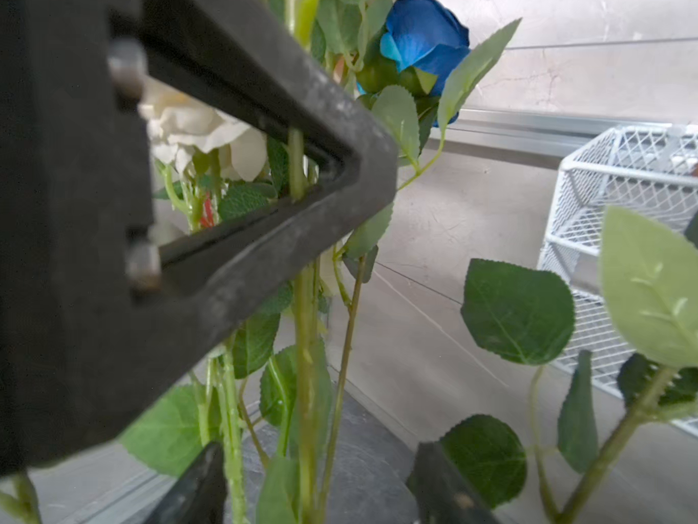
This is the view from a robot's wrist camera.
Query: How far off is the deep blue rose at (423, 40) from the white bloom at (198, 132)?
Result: Close to 11.8 cm.
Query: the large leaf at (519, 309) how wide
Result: 4.3 cm or so.
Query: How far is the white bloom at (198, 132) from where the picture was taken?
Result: 11.3 cm or so.
